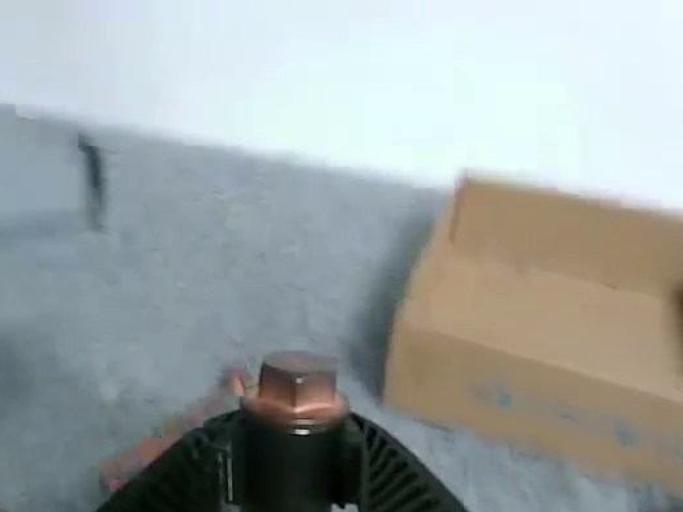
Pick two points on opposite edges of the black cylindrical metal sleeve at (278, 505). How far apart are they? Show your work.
Real size ≈ 1.8 cm
Edges: (240, 503), (329, 508)
Apparent size = √((329 − 240)² + (508 − 503)²) = 89 px
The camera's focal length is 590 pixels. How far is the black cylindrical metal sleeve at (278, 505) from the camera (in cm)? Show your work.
Depth = focal length × real size / apparent size = 590 × 1.8 / 89 = 11.9 cm
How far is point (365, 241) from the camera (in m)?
0.371
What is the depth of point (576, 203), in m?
0.315
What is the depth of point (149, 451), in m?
0.231
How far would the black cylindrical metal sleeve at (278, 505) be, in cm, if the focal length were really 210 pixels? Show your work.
Depth = focal length × real size / apparent size = 210 × 1.8 / 89 = 4.2 cm
